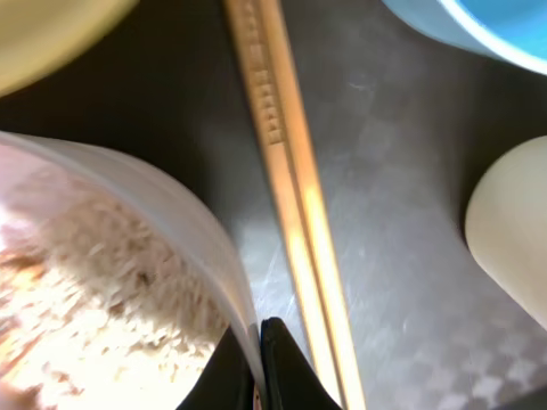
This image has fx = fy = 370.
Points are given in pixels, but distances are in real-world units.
| Distance (pixel [377, 324], pixel [438, 360]) | 4 cm |
| Distance (pixel [54, 206], pixel [41, 318]) | 4 cm |
| Distance (pixel [426, 262], pixel [427, 128]) | 5 cm |
